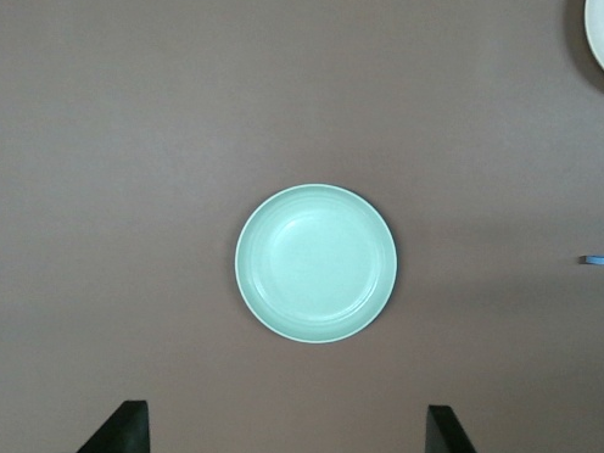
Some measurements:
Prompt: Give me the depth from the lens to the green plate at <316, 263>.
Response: 605 mm.

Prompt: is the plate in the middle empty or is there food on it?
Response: empty

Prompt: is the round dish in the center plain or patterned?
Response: plain, no pattern

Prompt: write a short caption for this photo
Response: mint green plate on a brown surface

